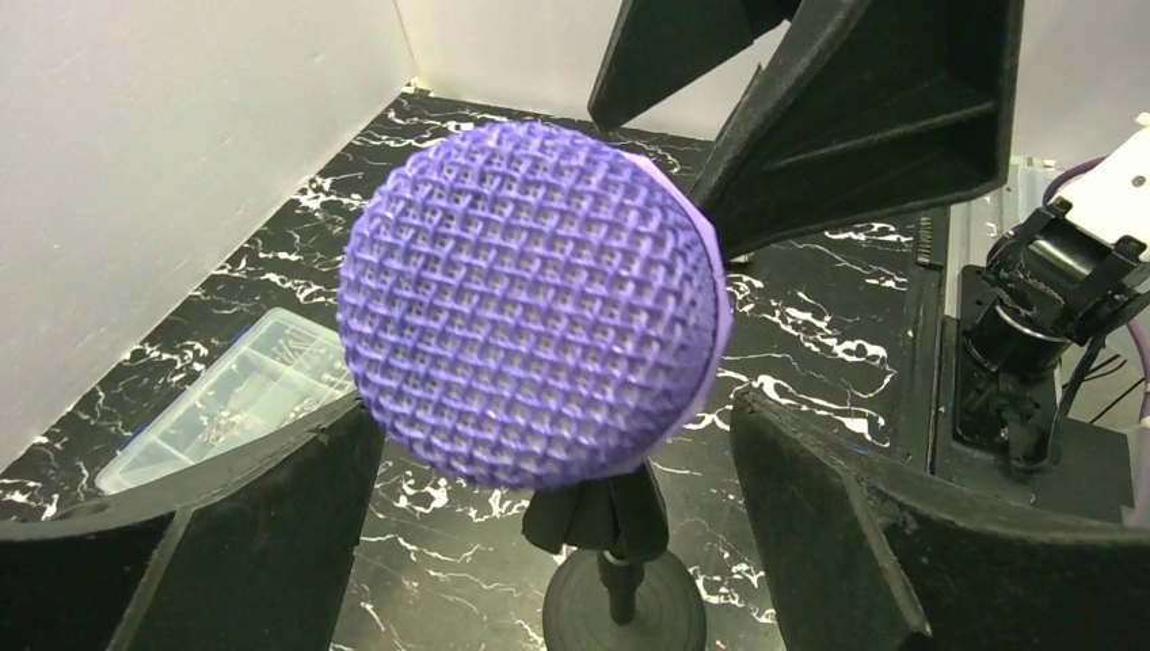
Compared with the plain purple microphone seen at (533, 312), the black stand seen at (601, 516) is, in distance from the camera, farther.
Along the image's vertical axis, the black stand seen at (601, 516) is displaced from the plain purple microphone seen at (533, 312) in this direction: down.
